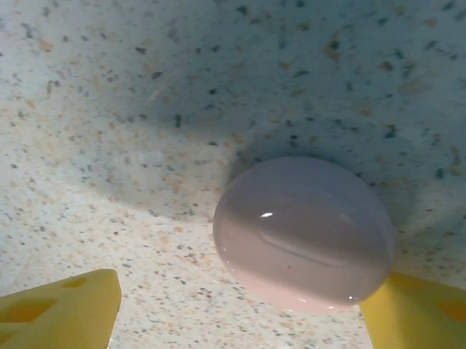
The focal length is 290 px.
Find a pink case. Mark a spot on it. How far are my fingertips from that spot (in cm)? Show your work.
Where the fingertips would meet: pixel (238, 283), depth ≈ 9.3 cm
Pink case: pixel (306, 233), depth ≈ 7.4 cm
Forward = object depth - fingertip depth = 7.4 - 9.3 = -1.9 cm
Right of the fingertips ≈ 1.7 cm
Down from the fingertips ≈ -2.0 cm
Straight-line distance = √(forward² + right² + down²) = √((-1.9)² + 1.7² + (-2.0)²) = 3.2 cm
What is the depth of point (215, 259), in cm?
11.3
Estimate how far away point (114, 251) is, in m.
0.131
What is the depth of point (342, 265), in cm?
7.4
